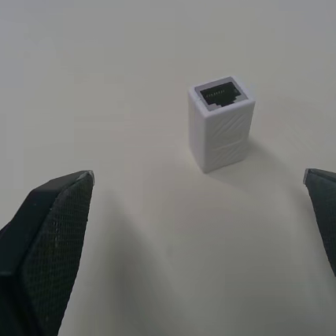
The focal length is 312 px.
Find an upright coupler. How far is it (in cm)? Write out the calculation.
Pixel: (221, 123)
Edges: (189, 124), (250, 124)
Size in the image = 250 - 189 = 61 px
Actual size: about 2.2 cm
Distance = focal length * actual size / size in the image = 312 * 2.2 / 61 = 11.3 cm
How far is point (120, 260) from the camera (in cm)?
10.2
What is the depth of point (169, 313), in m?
0.092
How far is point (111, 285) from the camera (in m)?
0.097
